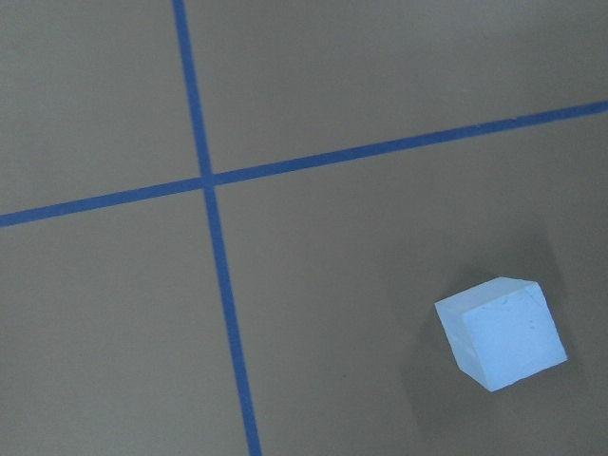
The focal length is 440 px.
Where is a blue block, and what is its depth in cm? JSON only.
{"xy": [499, 327], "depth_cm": 30.9}
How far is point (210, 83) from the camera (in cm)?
37.1
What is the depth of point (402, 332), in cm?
37.2
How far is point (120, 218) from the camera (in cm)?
36.5
